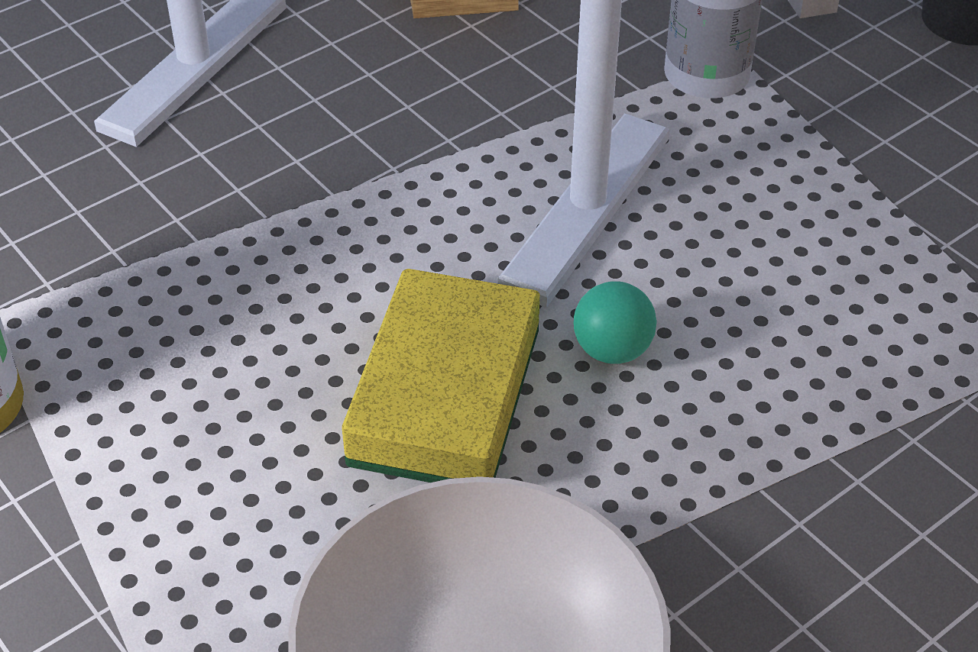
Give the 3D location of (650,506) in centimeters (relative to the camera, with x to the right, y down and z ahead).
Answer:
(7.8, 8.7, 75.2)

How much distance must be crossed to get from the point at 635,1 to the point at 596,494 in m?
0.411

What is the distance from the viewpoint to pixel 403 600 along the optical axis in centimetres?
70.6

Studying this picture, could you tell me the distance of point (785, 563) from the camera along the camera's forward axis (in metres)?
0.730

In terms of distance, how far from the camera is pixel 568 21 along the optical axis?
1020 millimetres

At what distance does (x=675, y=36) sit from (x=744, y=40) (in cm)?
4.2

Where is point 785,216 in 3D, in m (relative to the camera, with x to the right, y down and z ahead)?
(0.170, -0.063, 0.892)

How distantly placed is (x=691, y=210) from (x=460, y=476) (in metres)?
0.240

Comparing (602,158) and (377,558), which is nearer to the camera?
(377,558)

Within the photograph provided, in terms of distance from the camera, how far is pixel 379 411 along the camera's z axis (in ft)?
2.470

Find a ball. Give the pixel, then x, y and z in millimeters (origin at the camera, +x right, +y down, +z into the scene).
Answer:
(614, 322), at (63, -2, 784)

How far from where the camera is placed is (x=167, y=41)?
1.004m

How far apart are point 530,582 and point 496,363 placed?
0.117 meters

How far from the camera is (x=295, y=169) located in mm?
919

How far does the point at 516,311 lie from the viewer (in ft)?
2.621

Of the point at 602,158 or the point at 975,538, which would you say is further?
the point at 602,158

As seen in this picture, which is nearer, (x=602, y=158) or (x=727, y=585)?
(x=727, y=585)

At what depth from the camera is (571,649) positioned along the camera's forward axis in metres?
0.693
